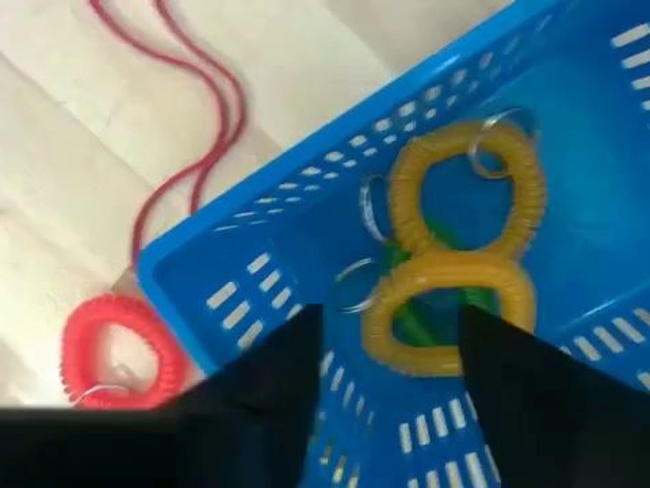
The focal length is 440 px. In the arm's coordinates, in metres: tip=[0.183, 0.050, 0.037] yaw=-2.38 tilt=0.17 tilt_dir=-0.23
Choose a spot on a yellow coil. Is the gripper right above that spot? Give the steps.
Yellow coil: at (440, 269)
Going straight down, the gripper lands at: (393, 293)
Offset right in the image: about 0.013 m
Offset up in the image: about 0.008 m
Image right, in the arm's axes = (cos(yaw), sin(yaw)) = (cos(-2.38), sin(-2.38)) = (-0.724, -0.690)
Image up, in the arm's axes = (-sin(yaw), cos(yaw)) = (0.690, -0.724)
Move = offset right * image right + offset up * image up = 0.013 * (-0.724, -0.690) + 0.008 * (0.690, -0.724) = (-0.004, -0.015) m
Target = tip + move = (0.183, 0.050) + (-0.004, -0.015) = (0.179, 0.035) m
Length of the move = sqrt((-0.004)^2 + (-0.015)^2) = 0.016 m
Lined up (within 0.02 m)? 0.016 < 0.02, so yes
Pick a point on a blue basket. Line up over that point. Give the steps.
Blue basket: at (642, 79)
Going straight down, the gripper lands at: (393, 293)
Offset right in the image: about 0.073 m
Offset up in the image: about 0.063 m
Image right, in the arm's axes = (cos(yaw), sin(yaw)) = (cos(-2.38), sin(-2.38)) = (-0.724, -0.690)
Image up, in the arm's axes = (-sin(yaw), cos(yaw)) = (0.690, -0.724)
Move = offset right * image right + offset up * image up = 0.073 * (-0.724, -0.690) + 0.063 * (0.690, -0.724) = (-0.009, -0.096) m
Target = tip + move = (0.183, 0.050) + (-0.009, -0.096) = (0.174, -0.046) m
Length of the move = sqrt((-0.009)^2 + (-0.096)^2) = 0.096 m
Lined up to begin with (within 0.02 m)? 0.096 >= 0.02, so no
